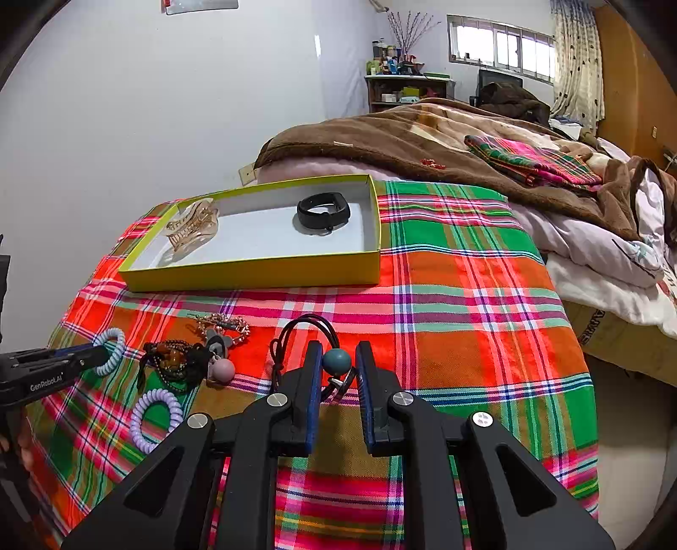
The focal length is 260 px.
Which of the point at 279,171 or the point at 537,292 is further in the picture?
the point at 279,171

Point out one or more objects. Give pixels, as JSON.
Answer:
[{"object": "teal-bead black cord", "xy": [336, 360]}]

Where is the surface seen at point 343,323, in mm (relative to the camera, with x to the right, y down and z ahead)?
(5, 28, 179)

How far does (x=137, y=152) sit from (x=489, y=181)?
1.067 metres

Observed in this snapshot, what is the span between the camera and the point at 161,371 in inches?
6.08

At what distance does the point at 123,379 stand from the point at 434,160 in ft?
2.025

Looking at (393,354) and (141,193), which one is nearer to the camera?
(393,354)

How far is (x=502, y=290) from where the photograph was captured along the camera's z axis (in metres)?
0.181

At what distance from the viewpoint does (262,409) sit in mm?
73

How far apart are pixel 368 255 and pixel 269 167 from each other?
43.8 centimetres

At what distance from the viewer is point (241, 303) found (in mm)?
203

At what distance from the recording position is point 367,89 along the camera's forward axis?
1.793 m

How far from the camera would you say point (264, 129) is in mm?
1137

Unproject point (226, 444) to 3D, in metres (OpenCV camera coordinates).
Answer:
(-0.033, 0.048, 0.062)

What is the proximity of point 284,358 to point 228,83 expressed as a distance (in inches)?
48.95

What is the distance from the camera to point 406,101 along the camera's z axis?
68.60 inches

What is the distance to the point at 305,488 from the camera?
104mm

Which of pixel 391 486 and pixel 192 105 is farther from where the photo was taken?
pixel 192 105
